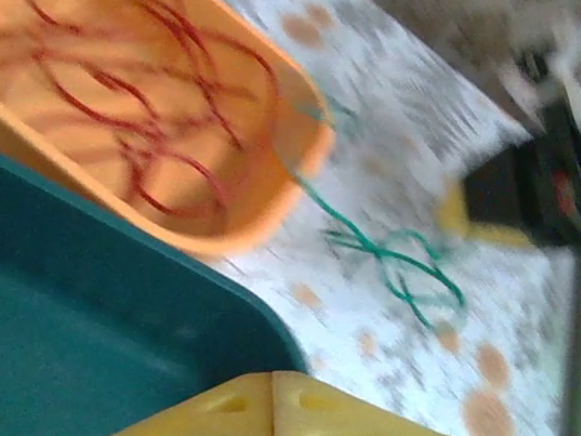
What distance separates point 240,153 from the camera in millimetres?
365

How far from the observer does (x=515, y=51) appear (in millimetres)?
612

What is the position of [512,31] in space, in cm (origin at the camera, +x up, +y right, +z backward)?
(19.4, 23.1, -60.3)

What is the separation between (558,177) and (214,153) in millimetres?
194

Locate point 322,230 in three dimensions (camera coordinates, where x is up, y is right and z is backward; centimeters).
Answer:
(-0.8, 2.0, -37.3)

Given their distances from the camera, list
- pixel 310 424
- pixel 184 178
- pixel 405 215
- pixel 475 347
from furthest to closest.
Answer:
pixel 405 215 → pixel 475 347 → pixel 184 178 → pixel 310 424

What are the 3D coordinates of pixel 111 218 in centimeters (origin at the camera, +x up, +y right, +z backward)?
(0.0, -6.9, -22.1)

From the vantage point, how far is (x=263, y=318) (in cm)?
23.5

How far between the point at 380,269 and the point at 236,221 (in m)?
0.118

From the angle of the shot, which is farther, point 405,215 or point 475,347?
point 405,215

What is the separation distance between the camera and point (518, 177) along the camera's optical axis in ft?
1.132

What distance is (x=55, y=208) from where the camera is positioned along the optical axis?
8.56 inches

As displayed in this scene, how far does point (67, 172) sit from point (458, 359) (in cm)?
26.7

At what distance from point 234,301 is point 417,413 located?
0.512 ft

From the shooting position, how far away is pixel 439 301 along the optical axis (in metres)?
0.394

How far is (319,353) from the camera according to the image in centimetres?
32.1

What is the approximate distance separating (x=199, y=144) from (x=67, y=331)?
14.4 centimetres

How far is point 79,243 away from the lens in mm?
229

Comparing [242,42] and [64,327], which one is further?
[242,42]

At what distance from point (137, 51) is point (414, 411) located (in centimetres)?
27.4

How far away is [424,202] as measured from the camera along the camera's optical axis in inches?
17.52

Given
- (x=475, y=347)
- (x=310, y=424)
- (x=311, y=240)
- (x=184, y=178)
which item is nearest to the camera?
(x=310, y=424)
